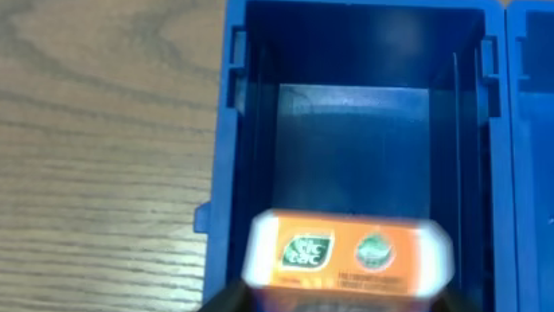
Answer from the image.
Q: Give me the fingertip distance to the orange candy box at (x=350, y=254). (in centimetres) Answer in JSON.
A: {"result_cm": 1.7}
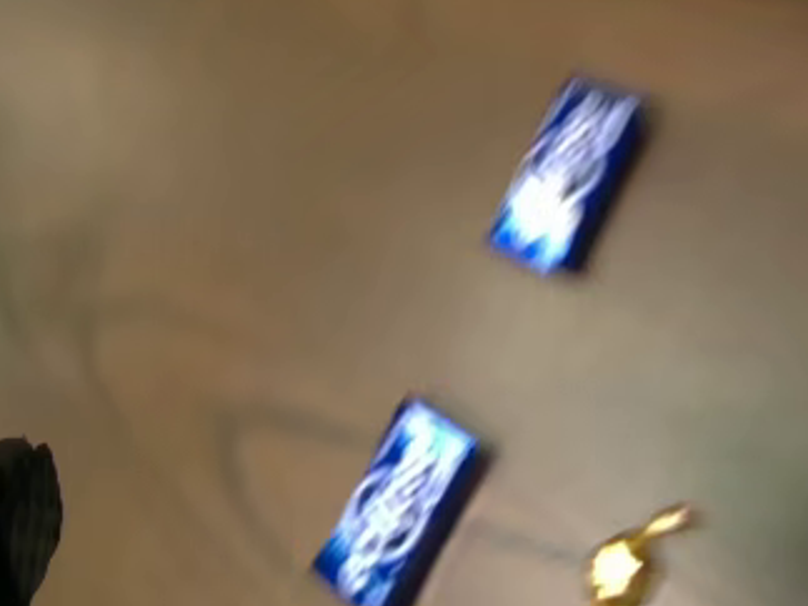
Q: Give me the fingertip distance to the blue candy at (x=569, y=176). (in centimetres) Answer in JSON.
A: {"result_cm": 23.5}
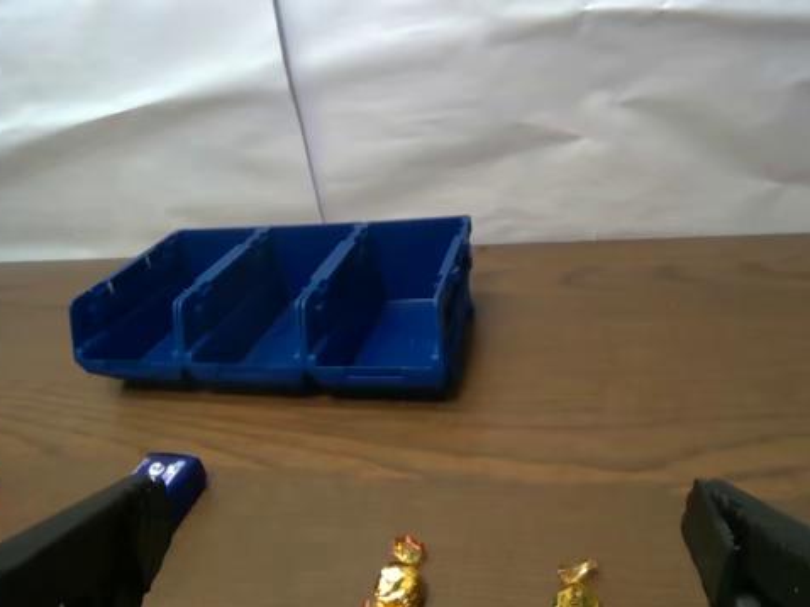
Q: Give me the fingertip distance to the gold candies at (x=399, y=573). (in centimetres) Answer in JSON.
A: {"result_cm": 19.0}
